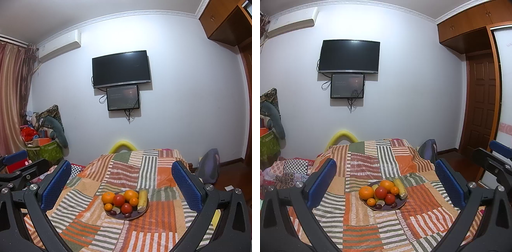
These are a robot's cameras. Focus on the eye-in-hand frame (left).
Which object, pixel (123,102) or the corn cob located at (142,198), has more distance to the camera? Answer in a sentence.
Comparing pixel (123,102) with the corn cob located at (142,198), the object at greater depth is pixel (123,102).

If I'm looking through this camera, how far away is the grey backpack located at (208,165) in metres? Answer in a sentence.
The grey backpack located at (208,165) sits 1.20 metres from the camera.

How far does the camera sit from the patchwork cloth located at (139,166) in metres? Answer in a sentence.
In this image, the depth of the patchwork cloth located at (139,166) is roughly 0.73 metres.

Which is closer: pixel (54,54), pixel (118,211)? Answer in a sentence.
Depth-wise, of pixel (54,54) and pixel (118,211), the nearer is pixel (118,211).

Guess how far pixel (61,101) is from the lens. Use metres. Answer in a sentence.
Along the camera's viewing axis, pixel (61,101) is 1.62 metres out.

depth from camera for pixel (99,119)
Use metres. Answer in a sentence.
Pixel (99,119) lies at roughly 1.58 metres from the camera.

Pixel (182,220) is how far from the camera in metres? Answer in a sentence.
The camera is separated from pixel (182,220) by 0.30 metres.

distance from camera to pixel (72,100) in metres? Answer in a sentence.
Along the camera's viewing axis, pixel (72,100) is 1.60 metres out.

